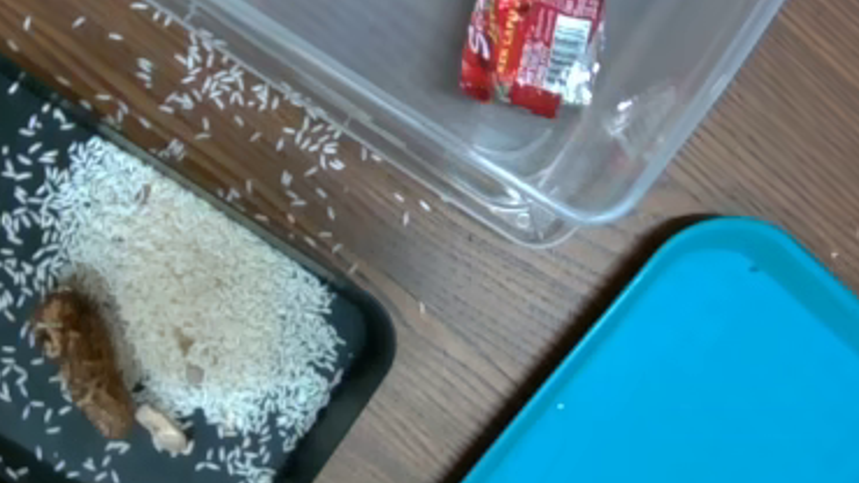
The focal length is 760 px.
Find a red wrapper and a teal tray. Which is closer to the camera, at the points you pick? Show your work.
Red wrapper: pixel (537, 12), depth ≈ 32.1 cm
Teal tray: pixel (744, 442), depth ≈ 38.5 cm
Comparison: 32.1 < 38.5
Answer: red wrapper
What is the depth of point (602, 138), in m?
0.36
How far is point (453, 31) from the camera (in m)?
0.35
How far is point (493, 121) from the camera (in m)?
0.35
